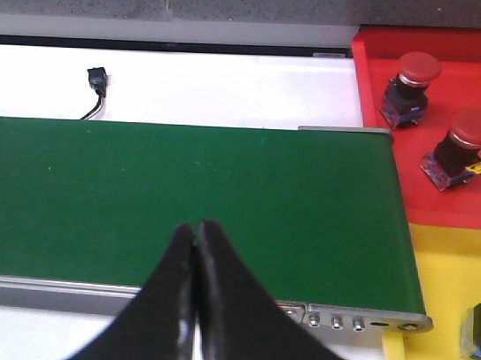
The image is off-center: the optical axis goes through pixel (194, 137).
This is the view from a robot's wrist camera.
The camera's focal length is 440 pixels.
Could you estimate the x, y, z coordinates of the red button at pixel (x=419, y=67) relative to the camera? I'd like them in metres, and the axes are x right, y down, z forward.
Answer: [0.208, -0.065, 0.407]
